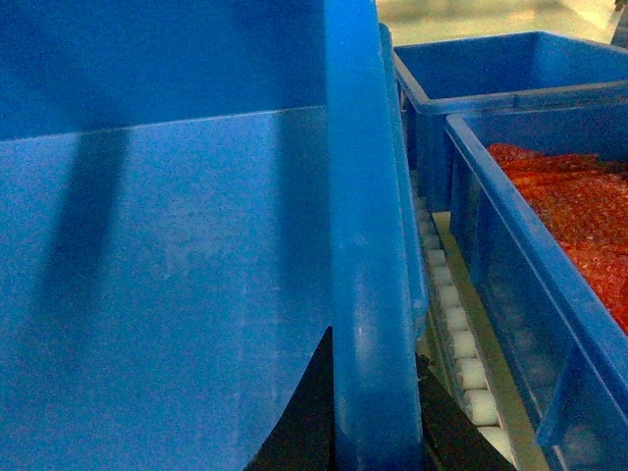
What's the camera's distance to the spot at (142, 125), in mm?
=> 322
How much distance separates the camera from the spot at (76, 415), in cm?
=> 23.2
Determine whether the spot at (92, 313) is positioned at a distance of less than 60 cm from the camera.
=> yes
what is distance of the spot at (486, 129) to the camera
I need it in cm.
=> 49.9
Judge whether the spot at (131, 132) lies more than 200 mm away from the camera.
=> yes
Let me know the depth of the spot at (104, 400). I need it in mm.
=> 232
